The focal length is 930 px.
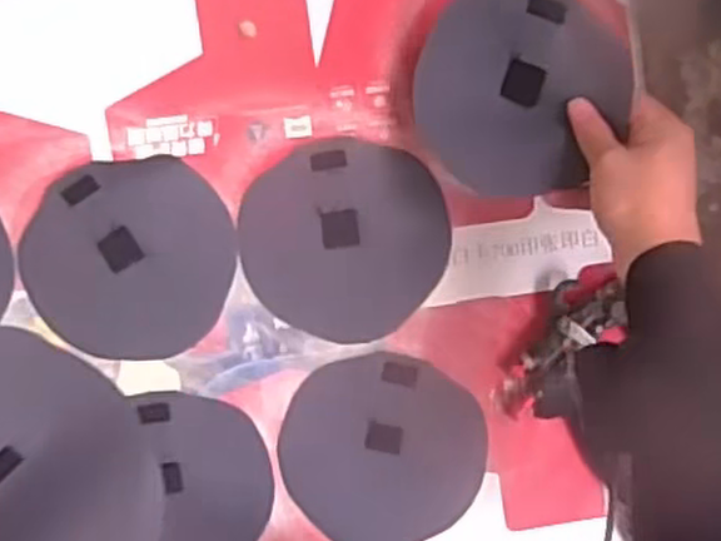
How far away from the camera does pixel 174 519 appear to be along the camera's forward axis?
679 millimetres

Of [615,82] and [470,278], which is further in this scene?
[470,278]

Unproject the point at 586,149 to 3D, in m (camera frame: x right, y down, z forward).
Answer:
(0.150, -0.080, 0.616)

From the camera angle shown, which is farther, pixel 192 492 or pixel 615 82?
pixel 192 492

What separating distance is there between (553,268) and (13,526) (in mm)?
406

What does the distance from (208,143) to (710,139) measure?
0.373 meters

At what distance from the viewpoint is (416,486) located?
0.698 meters

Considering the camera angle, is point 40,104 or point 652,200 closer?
point 652,200

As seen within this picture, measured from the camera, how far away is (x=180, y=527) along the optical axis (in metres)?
0.681

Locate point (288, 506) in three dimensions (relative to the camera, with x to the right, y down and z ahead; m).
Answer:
(-0.054, 0.177, 0.697)

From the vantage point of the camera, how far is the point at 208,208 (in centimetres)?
68.1

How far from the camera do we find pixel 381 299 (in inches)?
27.08

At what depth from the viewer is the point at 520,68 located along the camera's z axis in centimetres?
63.5

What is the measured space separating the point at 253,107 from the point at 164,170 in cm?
7.9

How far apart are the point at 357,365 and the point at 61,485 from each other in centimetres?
23.6

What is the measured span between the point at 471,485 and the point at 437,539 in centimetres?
4.9

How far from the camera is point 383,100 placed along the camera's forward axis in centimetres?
68.4

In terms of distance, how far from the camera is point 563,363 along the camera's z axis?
2.200 ft

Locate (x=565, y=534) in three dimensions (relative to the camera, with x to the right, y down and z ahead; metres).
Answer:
(0.157, 0.202, 0.705)

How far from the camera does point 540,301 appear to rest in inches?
27.32

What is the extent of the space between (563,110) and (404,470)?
28.6cm
